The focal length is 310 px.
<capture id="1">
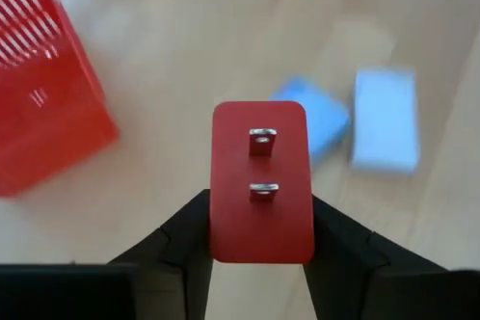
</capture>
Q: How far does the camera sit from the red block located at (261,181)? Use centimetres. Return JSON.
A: {"answer_cm": 8.3}
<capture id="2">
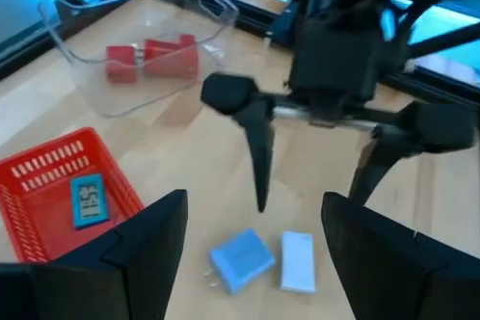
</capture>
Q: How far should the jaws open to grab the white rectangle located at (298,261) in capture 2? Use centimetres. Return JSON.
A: {"answer_cm": 3.7}
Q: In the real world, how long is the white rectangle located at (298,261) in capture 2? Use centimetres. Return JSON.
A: {"answer_cm": 6.4}
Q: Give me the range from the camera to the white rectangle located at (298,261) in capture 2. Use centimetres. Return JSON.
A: {"answer_cm": 33.9}
